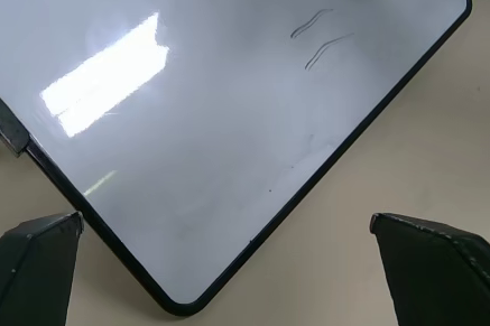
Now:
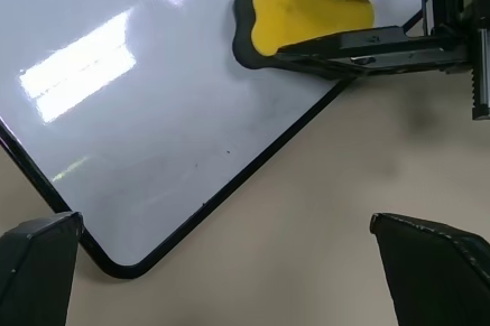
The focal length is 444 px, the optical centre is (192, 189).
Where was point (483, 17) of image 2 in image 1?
moved
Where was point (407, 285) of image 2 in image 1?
on the gripper
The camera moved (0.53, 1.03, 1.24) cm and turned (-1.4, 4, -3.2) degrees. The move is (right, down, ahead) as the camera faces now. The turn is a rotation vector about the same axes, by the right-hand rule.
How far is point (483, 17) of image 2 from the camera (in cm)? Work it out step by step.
In image 1: it moved, so can't triangulate
Depth by eye ≈ 16.4 cm
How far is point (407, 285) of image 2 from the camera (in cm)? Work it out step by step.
In image 1: it moves with the camera, so can't triangulate
Depth by eye ≈ 8.9 cm
